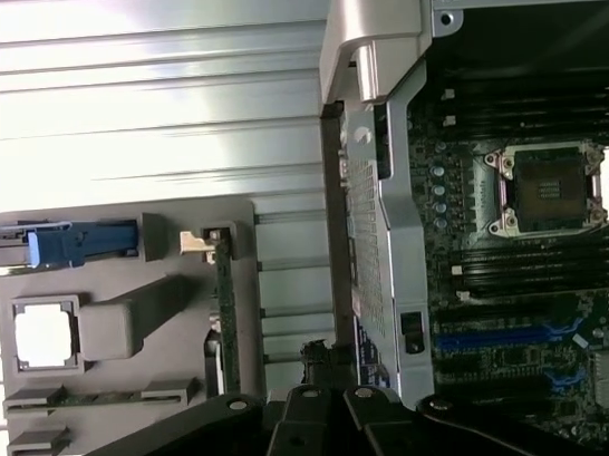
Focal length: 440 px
Given the spot at pixel (438, 336) and the spot at pixel (87, 350), the farther one from the lens is the spot at pixel (438, 336).
Seen from the camera, the spot at pixel (23, 127) lies at a depth of 14.5 inches.
The camera is separated from the spot at pixel (353, 144) by 8.6 inches.
Relative to the camera, the spot at pixel (465, 243) sits at a depth of 13.9 inches.
The camera depth at the spot at pixel (521, 408) is 14.0 inches.
The distance from the camera to the spot at pixel (539, 60) is 12.5 inches.
Between the spot at pixel (353, 144) and the spot at pixel (87, 350), the distance is 6.8 inches.
